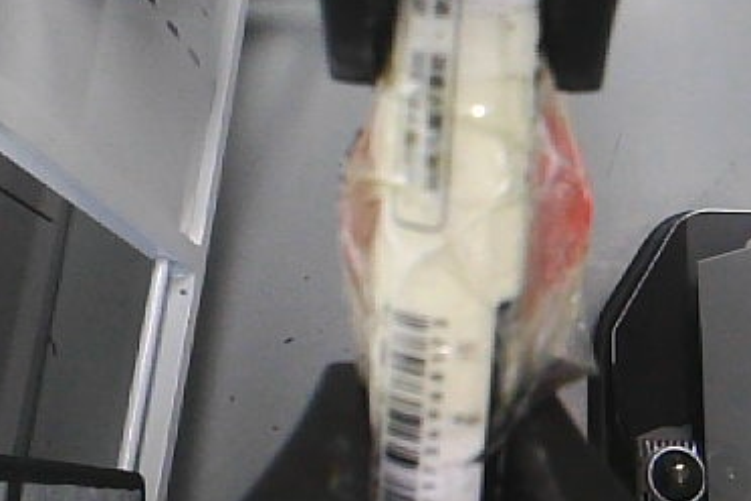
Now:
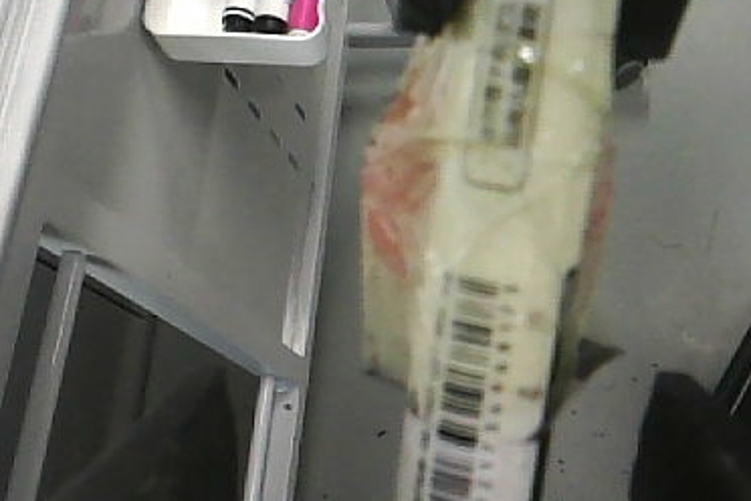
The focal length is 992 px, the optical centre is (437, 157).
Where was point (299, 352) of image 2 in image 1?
[197, 241]
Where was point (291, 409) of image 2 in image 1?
[186, 294]
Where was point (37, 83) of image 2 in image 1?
out of view
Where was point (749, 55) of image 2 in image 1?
out of view
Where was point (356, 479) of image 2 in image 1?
[261, 383]
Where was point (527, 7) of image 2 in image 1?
moved
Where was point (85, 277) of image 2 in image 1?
out of view
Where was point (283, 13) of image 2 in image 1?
out of view
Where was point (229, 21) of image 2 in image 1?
out of view
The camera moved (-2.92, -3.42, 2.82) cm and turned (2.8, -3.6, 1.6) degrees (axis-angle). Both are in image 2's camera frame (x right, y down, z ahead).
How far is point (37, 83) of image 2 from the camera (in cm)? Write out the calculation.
Same point in image 1: out of view, so can't triangulate
Estimated depth ~ 29.8 cm
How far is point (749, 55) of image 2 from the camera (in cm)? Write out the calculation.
Same point in image 1: out of view, so can't triangulate
Estimated depth ~ 117.2 cm
